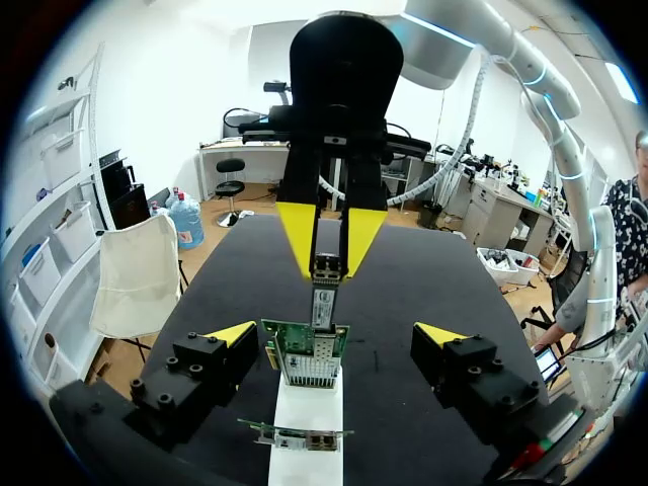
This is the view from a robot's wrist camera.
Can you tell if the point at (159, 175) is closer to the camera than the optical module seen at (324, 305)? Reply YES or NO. NO.
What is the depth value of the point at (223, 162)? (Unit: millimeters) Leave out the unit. 1883
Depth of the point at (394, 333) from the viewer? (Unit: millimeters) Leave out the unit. 308
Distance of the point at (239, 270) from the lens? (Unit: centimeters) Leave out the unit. 39.5
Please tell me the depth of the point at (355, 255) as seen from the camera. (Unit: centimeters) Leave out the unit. 14.0
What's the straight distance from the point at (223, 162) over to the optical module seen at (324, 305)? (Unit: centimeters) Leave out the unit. 228.8
